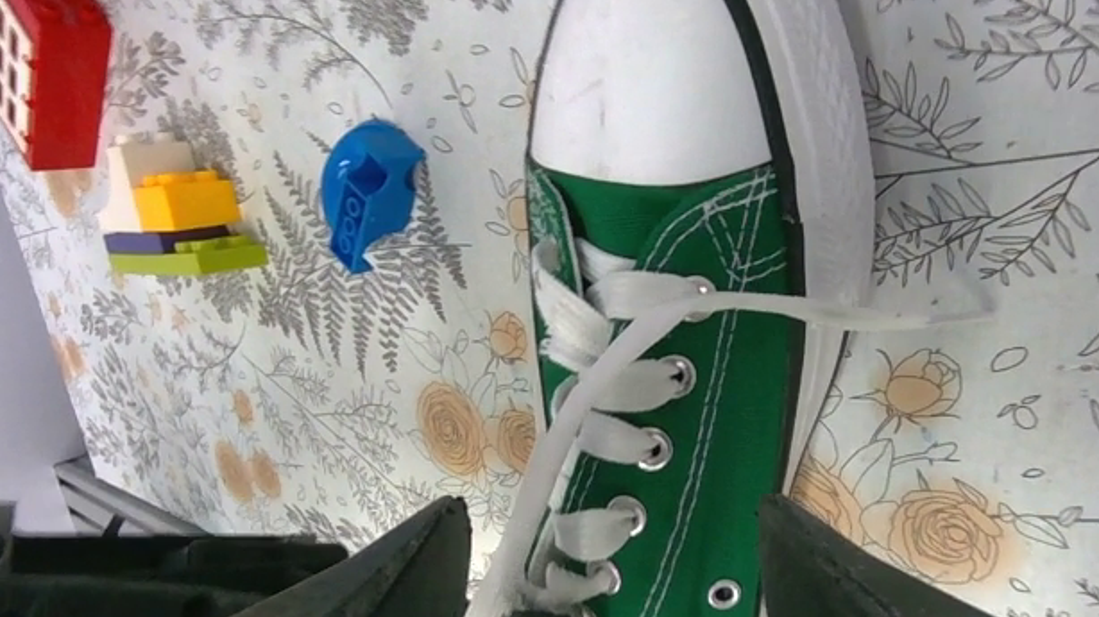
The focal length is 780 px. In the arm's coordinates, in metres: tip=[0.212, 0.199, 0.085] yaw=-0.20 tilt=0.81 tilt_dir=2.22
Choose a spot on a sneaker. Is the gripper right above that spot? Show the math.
Sneaker: pixel (700, 161)
Spot straight below the gripper: (704, 455)
Offset right in the image ~ -0.007 m
Offset up in the image ~ 0.063 m
Image right, in the arm's axes = (cos(yaw), sin(yaw)) = (cos(-0.20), sin(-0.20)) = (0.980, -0.199)
Image up, in the arm's axes = (-sin(yaw), cos(yaw)) = (0.199, 0.980)
Move = offset right * image right + offset up * image up = -0.007 * (0.980, -0.199) + 0.063 * (0.199, 0.980) = (0.006, 0.063) m
Goal = tip + move = (0.212, 0.199) + (0.006, 0.063) = (0.218, 0.262) m
Distance to move = sqrt(0.006**2 + 0.063**2) = 0.063 m
Lined up (within 0.02 m)? 0.063 >= 0.02, so no
